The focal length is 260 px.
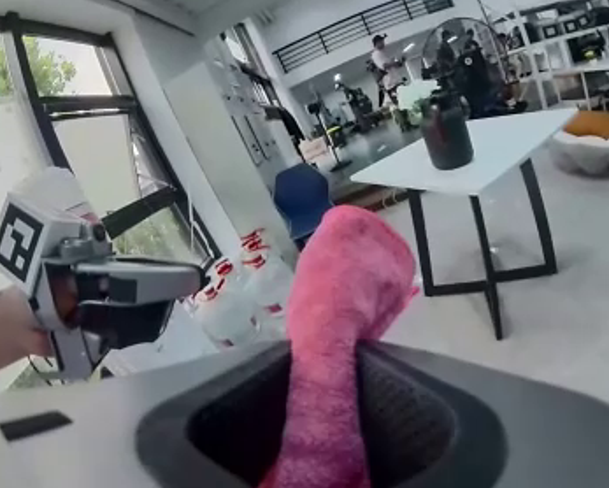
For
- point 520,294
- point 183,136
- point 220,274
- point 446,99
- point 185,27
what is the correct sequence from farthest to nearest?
1. point 185,27
2. point 183,136
3. point 220,274
4. point 520,294
5. point 446,99

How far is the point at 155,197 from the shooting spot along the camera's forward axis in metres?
1.863

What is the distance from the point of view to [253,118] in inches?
88.48

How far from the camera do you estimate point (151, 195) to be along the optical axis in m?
1.834

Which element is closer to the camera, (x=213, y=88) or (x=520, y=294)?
(x=520, y=294)

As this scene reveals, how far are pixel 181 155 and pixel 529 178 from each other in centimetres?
229.6

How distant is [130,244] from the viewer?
165.4 centimetres

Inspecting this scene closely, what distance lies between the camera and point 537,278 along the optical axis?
102.7cm

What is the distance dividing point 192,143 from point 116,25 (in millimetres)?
1287

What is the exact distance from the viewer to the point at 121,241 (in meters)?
1.579

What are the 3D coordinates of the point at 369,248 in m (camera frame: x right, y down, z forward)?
(0.030, 0.002, 0.122)

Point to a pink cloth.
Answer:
[327,394]

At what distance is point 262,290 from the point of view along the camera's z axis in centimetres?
153.6

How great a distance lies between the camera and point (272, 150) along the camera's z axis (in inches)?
96.90

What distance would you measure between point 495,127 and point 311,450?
1.199 meters

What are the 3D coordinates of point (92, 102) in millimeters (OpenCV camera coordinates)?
(-1541, -947, 1455)

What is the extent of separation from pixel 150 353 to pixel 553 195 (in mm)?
2422
